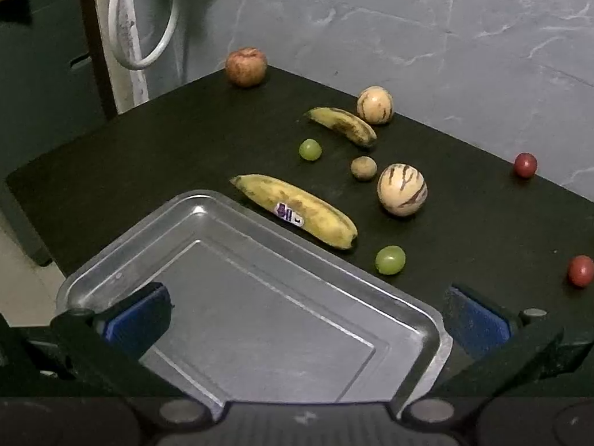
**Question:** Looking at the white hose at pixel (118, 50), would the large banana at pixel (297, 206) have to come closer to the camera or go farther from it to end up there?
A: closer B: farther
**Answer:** B: farther

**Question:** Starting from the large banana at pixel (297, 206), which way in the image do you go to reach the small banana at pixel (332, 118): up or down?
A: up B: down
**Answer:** A: up

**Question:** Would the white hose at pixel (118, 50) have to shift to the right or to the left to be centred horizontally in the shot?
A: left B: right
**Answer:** B: right

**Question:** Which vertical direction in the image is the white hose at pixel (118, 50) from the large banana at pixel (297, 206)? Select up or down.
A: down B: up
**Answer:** B: up

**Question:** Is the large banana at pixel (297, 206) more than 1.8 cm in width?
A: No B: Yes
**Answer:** B: Yes

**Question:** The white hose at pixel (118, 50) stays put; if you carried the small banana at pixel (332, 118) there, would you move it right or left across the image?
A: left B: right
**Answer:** A: left

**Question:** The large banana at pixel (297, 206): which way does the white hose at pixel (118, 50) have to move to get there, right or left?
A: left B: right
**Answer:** B: right

